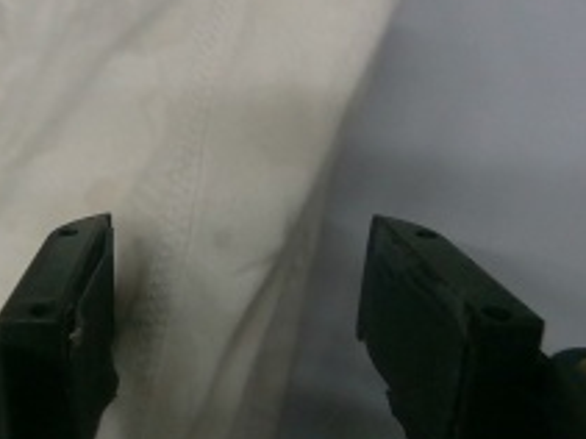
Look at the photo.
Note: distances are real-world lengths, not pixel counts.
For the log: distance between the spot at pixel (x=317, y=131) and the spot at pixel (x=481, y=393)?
4.6 cm

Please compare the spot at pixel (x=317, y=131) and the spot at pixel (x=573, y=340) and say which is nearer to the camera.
The spot at pixel (x=317, y=131)

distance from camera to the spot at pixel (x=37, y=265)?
7.3 cm

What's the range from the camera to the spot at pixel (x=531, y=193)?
13.7 cm

